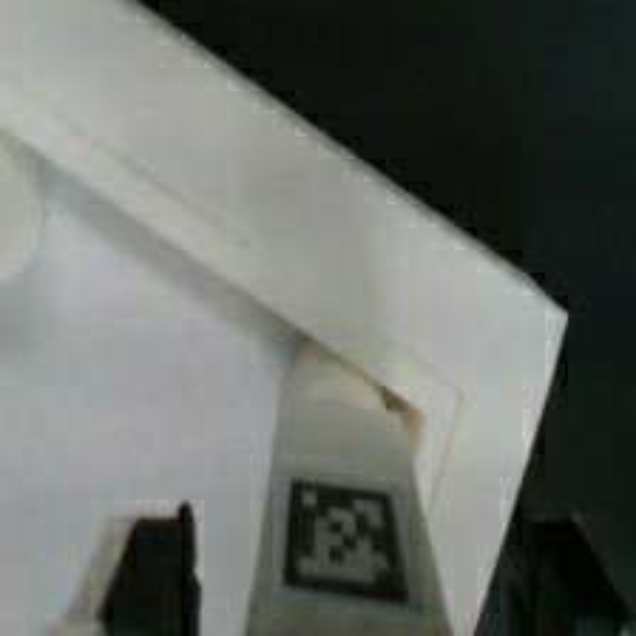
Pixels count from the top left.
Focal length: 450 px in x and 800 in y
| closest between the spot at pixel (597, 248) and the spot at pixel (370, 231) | the spot at pixel (370, 231) |
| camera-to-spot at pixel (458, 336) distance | 11.4 cm |
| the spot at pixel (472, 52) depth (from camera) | 13.1 cm |
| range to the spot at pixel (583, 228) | 13.7 cm |
